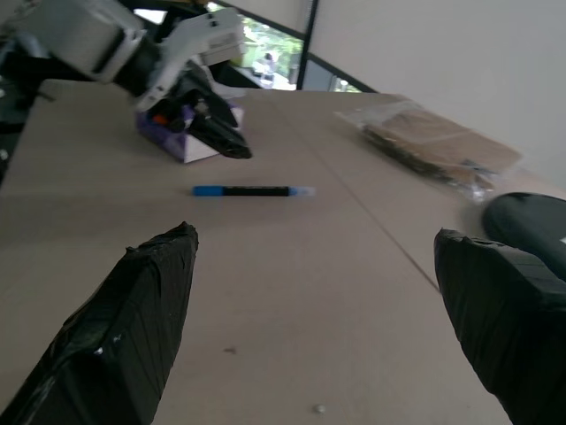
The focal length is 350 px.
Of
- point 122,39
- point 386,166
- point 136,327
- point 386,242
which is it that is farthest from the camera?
point 386,166

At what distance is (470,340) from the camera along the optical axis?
0.079 metres

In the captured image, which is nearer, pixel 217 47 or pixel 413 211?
pixel 217 47

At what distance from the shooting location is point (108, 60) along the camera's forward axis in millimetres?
262

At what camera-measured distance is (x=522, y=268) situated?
69mm

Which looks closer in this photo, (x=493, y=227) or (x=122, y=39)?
(x=122, y=39)

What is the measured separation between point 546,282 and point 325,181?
39.0cm

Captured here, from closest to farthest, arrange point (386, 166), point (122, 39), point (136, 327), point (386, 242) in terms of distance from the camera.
1. point (136, 327)
2. point (122, 39)
3. point (386, 242)
4. point (386, 166)

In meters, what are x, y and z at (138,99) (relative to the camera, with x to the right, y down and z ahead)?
(-0.120, -0.096, 0.296)

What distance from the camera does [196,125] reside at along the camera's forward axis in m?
0.319

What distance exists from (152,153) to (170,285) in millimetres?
392

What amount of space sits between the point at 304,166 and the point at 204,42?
8.61 inches

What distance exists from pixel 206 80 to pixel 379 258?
240 millimetres

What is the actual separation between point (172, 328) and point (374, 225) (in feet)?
1.096

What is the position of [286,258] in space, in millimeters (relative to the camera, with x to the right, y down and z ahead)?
(8, 43, 325)

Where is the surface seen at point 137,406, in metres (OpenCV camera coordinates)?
(-0.026, 0.035, 0.062)

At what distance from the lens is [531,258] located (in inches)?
2.85

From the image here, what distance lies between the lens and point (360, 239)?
0.364 m

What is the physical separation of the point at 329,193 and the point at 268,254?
140mm

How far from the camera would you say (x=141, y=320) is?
6.4 cm

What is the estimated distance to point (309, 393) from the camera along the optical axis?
22.9 centimetres

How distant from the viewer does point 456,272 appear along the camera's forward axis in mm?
86

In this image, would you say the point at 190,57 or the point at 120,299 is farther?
the point at 190,57
